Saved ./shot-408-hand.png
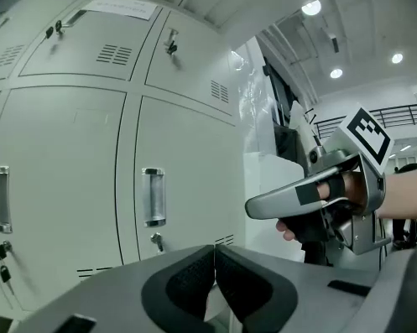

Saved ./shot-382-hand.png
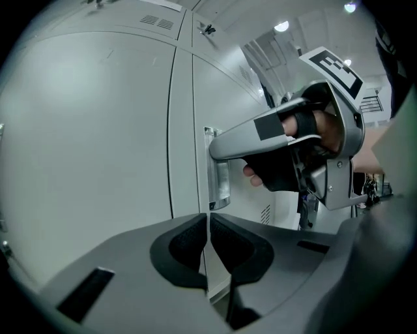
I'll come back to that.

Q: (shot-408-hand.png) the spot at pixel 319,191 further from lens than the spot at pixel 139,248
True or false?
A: False.
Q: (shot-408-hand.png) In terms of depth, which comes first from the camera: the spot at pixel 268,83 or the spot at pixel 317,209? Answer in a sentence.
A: The spot at pixel 317,209 sits closer.
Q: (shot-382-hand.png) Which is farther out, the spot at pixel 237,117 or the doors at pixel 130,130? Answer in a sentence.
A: The spot at pixel 237,117 is deeper.
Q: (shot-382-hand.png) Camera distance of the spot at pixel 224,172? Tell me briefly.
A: About 141 millimetres.
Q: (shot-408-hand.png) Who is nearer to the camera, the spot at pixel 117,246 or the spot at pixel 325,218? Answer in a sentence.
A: The spot at pixel 325,218 is closer to the camera.
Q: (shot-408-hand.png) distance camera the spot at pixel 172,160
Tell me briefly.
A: Estimated at 257 millimetres.
